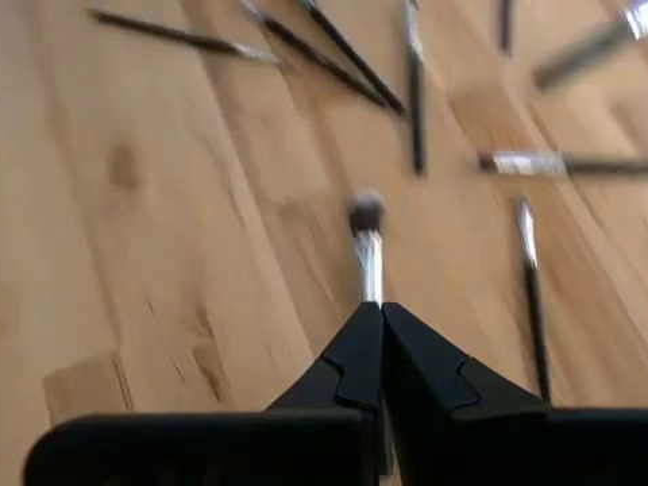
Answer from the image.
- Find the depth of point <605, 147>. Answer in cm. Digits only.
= 25.2
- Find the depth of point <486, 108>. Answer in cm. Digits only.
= 26.4
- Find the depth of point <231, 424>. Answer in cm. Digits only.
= 3.5
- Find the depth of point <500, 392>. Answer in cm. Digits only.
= 6.2
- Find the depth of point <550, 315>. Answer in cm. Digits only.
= 22.4
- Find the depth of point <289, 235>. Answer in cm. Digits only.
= 24.3
